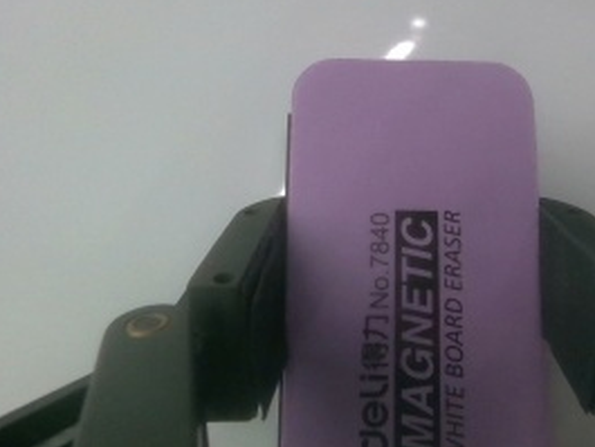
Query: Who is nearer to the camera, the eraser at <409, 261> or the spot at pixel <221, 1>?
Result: the eraser at <409, 261>
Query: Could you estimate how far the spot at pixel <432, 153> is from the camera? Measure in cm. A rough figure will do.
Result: 9 cm
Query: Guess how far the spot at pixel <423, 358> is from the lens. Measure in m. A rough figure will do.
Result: 0.09 m
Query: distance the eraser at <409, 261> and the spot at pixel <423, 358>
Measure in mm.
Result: 18 mm
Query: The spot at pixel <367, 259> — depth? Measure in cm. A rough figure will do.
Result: 9 cm
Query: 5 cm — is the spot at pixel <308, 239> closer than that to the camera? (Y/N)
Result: N
